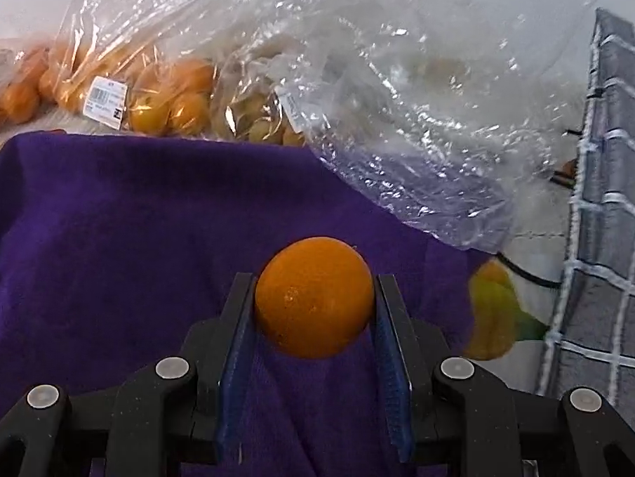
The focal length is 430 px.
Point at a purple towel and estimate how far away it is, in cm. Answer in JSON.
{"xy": [81, 257], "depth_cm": 24.8}
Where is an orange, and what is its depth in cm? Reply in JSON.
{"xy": [315, 298], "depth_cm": 10.0}
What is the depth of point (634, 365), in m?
0.163
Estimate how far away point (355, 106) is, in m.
0.262
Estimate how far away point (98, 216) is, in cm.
27.2
